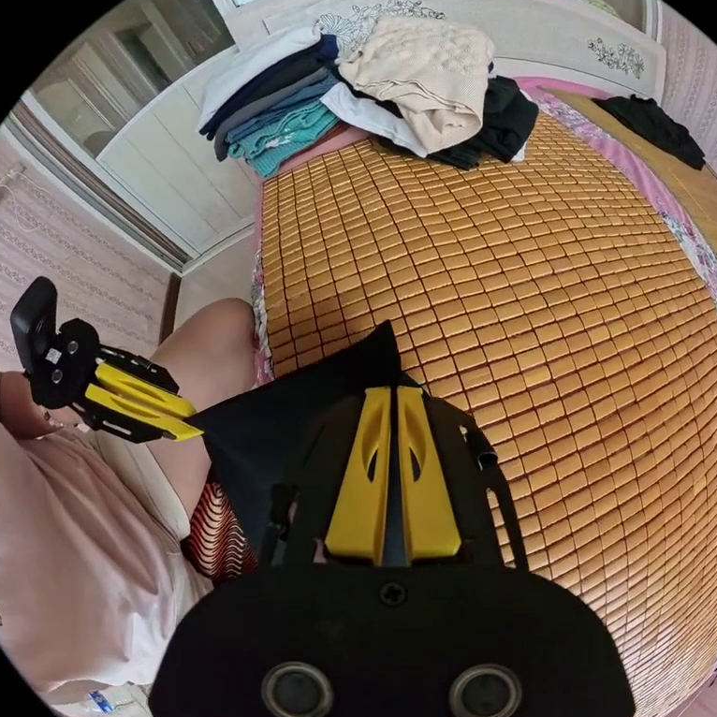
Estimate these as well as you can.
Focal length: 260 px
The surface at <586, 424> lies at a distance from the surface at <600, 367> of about 4 inches.
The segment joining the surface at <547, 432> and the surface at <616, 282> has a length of 12 inches.
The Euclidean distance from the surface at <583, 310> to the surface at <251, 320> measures 23 inches.
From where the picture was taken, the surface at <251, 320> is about 20 inches away.
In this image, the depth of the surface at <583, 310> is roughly 12 inches.
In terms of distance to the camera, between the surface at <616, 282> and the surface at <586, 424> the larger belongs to the surface at <616, 282>.
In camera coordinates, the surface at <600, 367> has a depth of 11 inches.
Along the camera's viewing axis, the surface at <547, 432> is 11 inches out.
